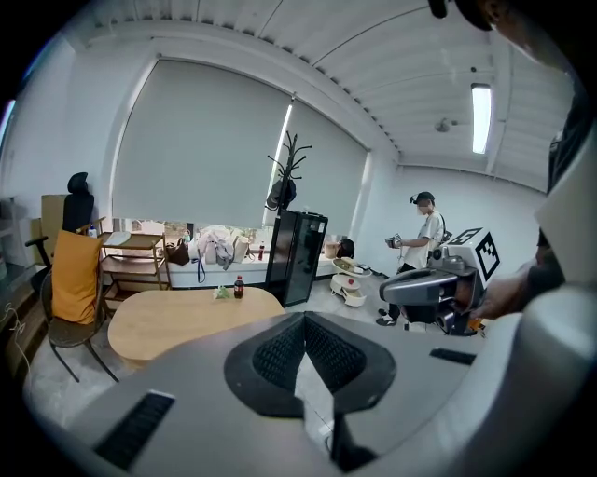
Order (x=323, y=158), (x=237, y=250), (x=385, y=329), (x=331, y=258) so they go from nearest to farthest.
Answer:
(x=385, y=329)
(x=237, y=250)
(x=323, y=158)
(x=331, y=258)

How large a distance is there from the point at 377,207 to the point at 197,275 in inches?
125.76

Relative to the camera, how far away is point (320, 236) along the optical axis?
4.904 ft

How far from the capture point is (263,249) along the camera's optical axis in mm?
1698

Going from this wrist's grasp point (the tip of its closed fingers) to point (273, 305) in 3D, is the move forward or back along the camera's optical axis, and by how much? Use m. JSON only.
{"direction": "forward", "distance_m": 0.779}

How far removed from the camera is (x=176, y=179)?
42.96 inches

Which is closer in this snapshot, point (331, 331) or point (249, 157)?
point (331, 331)

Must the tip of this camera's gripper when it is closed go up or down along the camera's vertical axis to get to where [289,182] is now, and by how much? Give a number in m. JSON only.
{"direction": "up", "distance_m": 0.574}

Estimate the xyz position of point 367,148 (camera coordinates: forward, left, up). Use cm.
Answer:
(234.2, -132.5, 179.6)

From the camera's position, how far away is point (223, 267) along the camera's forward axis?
1329 mm

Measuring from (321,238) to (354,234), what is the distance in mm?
1428

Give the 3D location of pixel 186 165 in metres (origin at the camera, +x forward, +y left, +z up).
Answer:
(1.101, 1.148, 0.753)

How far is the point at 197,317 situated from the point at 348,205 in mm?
2570

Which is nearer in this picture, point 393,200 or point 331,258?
point 331,258

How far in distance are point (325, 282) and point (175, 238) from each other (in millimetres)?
2239

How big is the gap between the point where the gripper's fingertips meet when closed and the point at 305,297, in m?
1.68

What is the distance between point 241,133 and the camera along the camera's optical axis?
4.195 ft

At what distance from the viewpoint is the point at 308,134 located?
166.1cm

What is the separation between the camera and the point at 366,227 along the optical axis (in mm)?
2630

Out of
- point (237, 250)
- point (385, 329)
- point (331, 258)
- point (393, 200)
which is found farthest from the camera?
point (393, 200)

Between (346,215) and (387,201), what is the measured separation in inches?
49.21

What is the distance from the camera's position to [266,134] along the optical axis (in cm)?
141.6

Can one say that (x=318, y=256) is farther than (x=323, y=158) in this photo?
No

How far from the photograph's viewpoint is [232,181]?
1.40 metres

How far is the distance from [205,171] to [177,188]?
338mm

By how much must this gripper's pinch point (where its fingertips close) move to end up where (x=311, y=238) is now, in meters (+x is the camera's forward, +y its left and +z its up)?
(1.327, -0.109, 0.059)

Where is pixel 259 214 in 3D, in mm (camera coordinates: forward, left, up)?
(1682, 490, 305)
